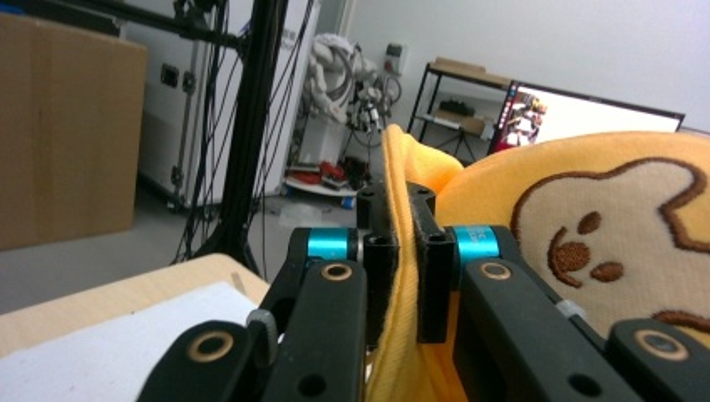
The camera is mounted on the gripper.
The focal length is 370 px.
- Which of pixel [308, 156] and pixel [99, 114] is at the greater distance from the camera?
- pixel [308, 156]
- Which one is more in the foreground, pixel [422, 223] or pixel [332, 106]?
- pixel [422, 223]
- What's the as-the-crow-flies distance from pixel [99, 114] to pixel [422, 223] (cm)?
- around 185 centimetres
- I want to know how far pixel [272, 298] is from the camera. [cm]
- around 7 centimetres
